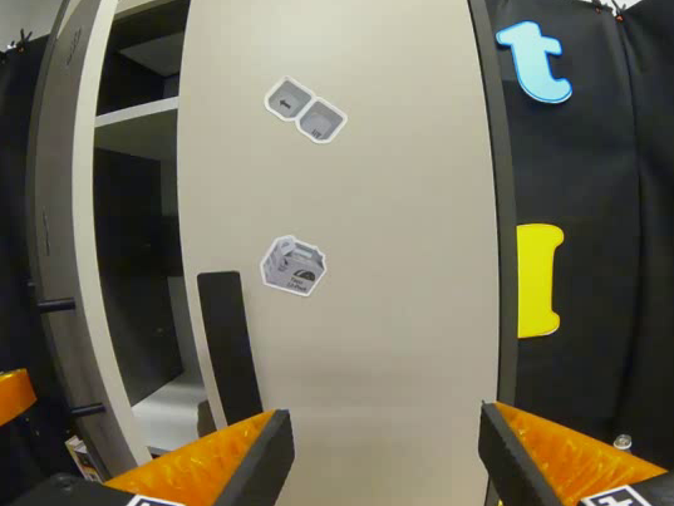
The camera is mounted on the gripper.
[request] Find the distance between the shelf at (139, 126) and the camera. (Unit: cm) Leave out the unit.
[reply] 42.0
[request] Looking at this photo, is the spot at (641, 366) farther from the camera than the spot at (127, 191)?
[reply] Yes.
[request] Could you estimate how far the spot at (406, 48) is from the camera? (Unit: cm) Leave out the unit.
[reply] 30.7
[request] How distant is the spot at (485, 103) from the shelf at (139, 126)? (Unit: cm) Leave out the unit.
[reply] 38.4
